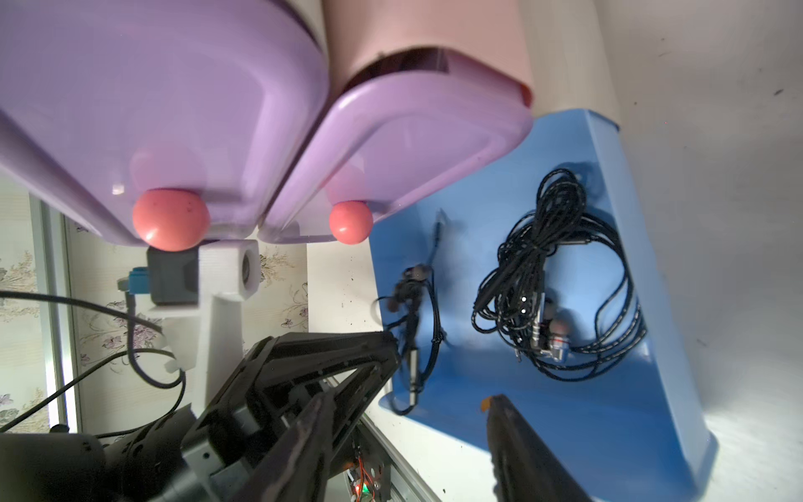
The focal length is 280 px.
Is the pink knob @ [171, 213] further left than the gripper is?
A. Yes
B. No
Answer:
A
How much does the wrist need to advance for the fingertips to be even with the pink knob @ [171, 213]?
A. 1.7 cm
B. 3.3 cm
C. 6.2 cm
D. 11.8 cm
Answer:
B
